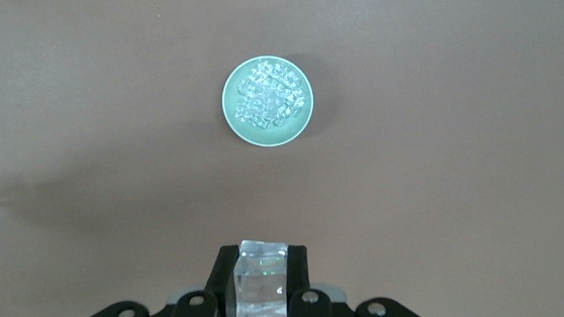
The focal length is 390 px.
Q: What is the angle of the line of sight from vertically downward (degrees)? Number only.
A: 15
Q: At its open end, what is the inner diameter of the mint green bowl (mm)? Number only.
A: 124
